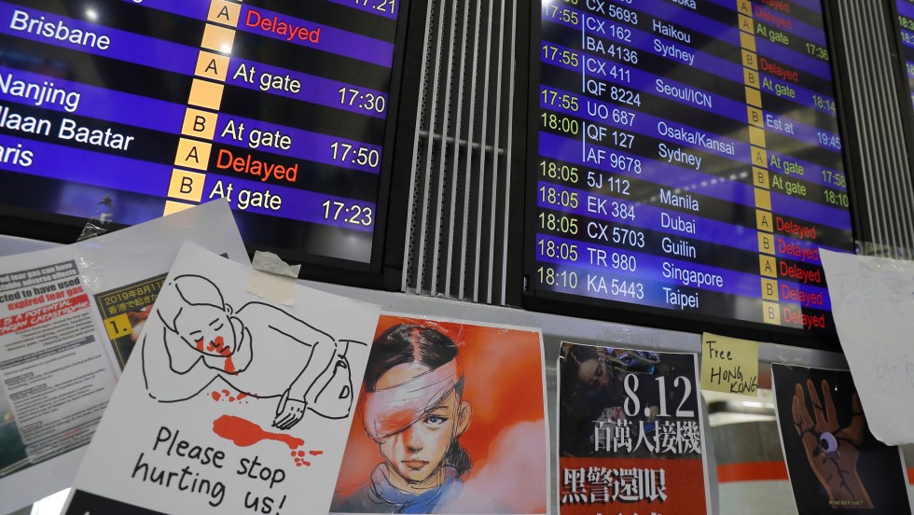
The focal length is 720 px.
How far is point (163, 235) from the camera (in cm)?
70.8
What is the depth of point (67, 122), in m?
0.735
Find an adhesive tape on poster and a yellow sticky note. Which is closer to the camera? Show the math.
Adhesive tape on poster: at (272, 278), depth ≈ 72.3 cm
Yellow sticky note: at (729, 365), depth ≈ 94.3 cm
Compare the depths: 72.3 < 94.3
Answer: adhesive tape on poster
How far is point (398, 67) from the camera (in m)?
0.894
